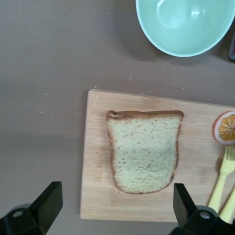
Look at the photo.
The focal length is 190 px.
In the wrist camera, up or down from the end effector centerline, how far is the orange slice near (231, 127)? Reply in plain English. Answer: I'd say 2.7 cm up.
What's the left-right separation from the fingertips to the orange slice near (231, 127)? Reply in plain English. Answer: It comes to 17.5 cm right.
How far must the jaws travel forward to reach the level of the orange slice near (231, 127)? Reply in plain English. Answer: Around 14.9 cm forward.
